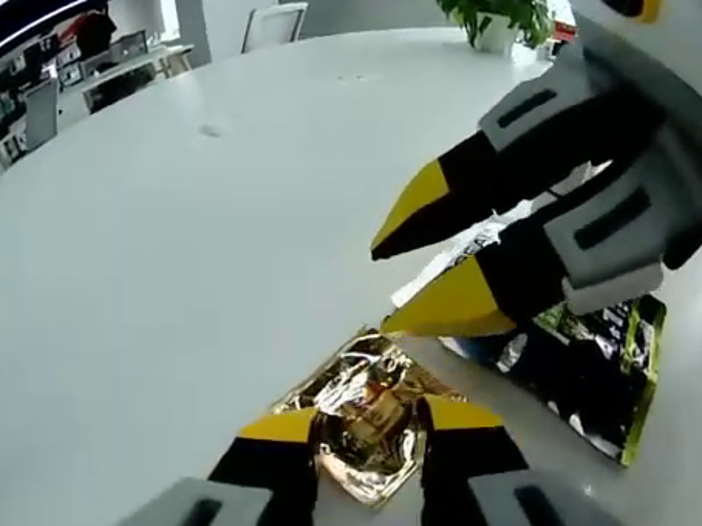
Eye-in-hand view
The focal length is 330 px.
Is it point column 317, row 228 or point column 402, row 288 that's farther from the camera?
point column 317, row 228
Which is closer to the camera if you compare point column 548, row 325 and point column 113, row 119?
point column 548, row 325
Compared with point column 266, row 16, is point column 306, row 220 farther from the camera?
no
What's the range from the camera to point column 384, row 395 in m? Number only.
0.135
How far off is point column 402, row 288 from point column 266, row 16 in m? Number only.
1.132
Estimate the true distance between point column 548, row 325 and point column 306, row 220. Measure in m. Number only.
0.167
